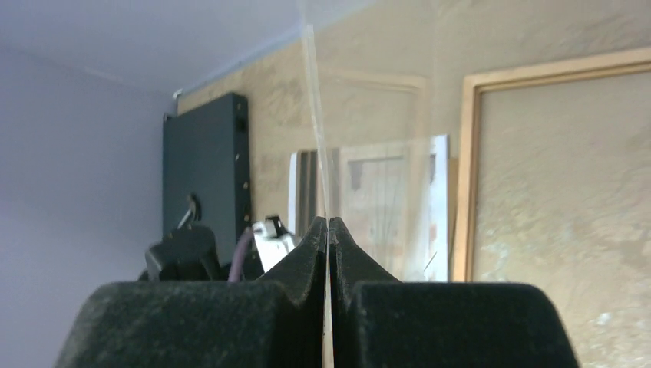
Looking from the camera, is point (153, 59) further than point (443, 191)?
Yes

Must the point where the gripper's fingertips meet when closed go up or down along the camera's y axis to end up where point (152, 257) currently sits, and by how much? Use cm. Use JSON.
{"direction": "down", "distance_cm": 5.4}

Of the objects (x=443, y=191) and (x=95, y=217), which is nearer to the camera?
(x=443, y=191)

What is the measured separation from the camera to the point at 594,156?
1.234ft

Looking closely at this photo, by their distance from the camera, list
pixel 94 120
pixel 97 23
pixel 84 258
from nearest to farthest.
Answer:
pixel 97 23 → pixel 84 258 → pixel 94 120

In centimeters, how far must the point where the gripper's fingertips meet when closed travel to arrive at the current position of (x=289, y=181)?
50.3

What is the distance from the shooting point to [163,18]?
0.614m

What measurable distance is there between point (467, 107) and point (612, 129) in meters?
0.161

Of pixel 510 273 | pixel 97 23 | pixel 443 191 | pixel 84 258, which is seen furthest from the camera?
pixel 84 258

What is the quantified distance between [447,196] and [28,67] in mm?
875

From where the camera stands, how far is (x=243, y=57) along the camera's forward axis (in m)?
0.752

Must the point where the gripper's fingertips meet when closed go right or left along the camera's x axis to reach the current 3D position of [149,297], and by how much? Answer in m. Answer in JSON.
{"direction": "left", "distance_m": 0.017}

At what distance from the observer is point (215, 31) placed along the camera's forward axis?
2.173 ft

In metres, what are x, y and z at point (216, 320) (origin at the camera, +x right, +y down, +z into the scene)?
(-0.011, 0.013, 0.032)

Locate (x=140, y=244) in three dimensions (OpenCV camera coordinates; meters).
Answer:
(-0.478, 0.136, 0.826)

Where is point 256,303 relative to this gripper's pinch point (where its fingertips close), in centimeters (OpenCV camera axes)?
(-0.6, -0.4, -11.7)

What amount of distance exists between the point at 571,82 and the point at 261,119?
536 millimetres

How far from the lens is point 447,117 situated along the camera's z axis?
1.564 ft

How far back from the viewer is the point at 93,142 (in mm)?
773

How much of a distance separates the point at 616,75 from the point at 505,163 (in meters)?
0.146

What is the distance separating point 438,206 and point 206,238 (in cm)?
31.3

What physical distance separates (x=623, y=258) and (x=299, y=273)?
0.427 meters

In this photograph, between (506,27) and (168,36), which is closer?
(506,27)

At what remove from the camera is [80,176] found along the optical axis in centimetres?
74.2

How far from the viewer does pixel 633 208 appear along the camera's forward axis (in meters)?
0.354

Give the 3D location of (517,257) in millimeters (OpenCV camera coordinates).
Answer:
(233, 85, 416)

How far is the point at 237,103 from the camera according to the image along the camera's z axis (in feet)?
2.323
